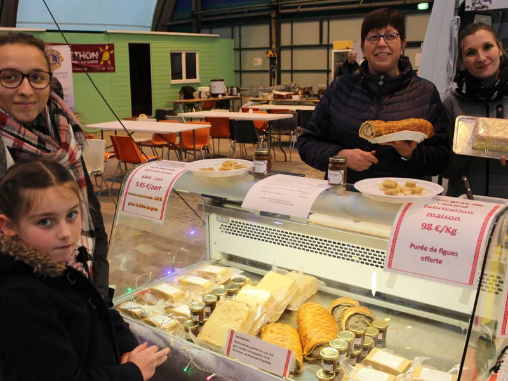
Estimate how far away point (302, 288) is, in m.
1.874
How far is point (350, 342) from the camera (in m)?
1.533
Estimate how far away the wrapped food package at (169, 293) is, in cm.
197.4
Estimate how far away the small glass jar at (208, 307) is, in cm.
180.7
